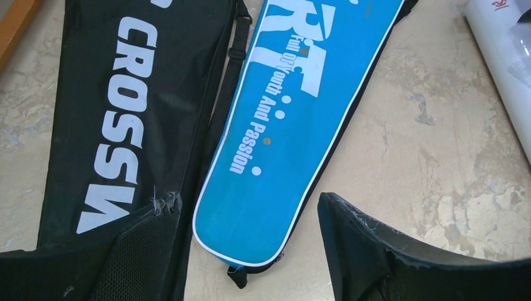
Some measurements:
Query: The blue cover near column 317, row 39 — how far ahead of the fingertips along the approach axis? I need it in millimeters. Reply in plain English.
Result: The approach-axis offset between the TCP and the blue cover near column 317, row 39 is 295mm.
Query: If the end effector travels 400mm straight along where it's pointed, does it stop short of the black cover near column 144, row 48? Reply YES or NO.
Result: NO
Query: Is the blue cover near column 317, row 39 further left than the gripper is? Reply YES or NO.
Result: NO
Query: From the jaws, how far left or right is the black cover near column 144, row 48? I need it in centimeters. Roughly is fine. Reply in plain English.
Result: Centering the tool tip on the black cover near column 144, row 48 calls for a sideways translation of 15cm left.
